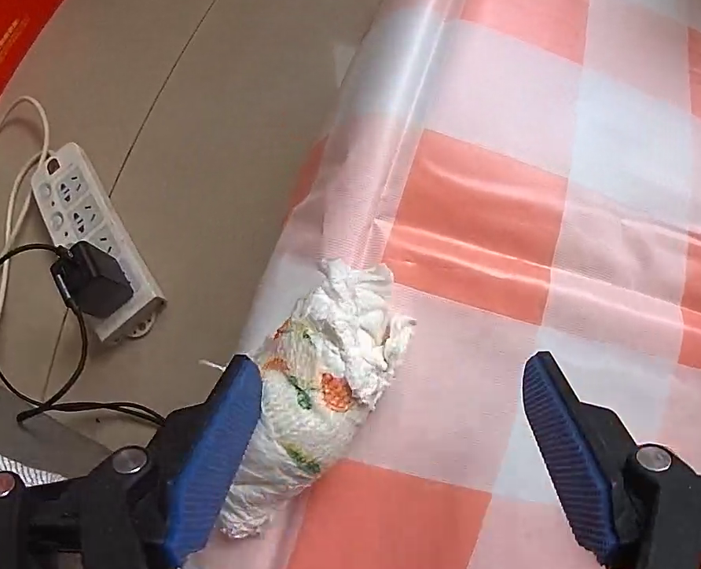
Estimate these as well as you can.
Prompt: How far is the surface at (588, 471) from where the picture was taken?
Response: 74 millimetres from the camera.

Prompt: distance from camera to the surface at (317, 566)?
Response: The surface at (317, 566) sits about 138 millimetres away.

Prompt: Report the point-to-point distance between the surface at (588, 471) and the surface at (92, 398).
Response: They're about 461 millimetres apart.

Prompt: Report the point-to-point distance between the surface at (688, 441) and the surface at (317, 566).
Response: Roughly 137 millimetres in a straight line.

Prompt: Report the depth value at the surface at (303, 386).
Response: The depth is 131 millimetres.

Prompt: Report the depth value at the surface at (688, 441).
Response: Roughly 140 millimetres.

Prompt: The surface at (303, 386) and the surface at (251, 347): distance?
Response: About 38 millimetres, straight-line.

Prompt: Find the distance between the surface at (92, 398) and the camera.
Response: Its depth is about 419 millimetres.

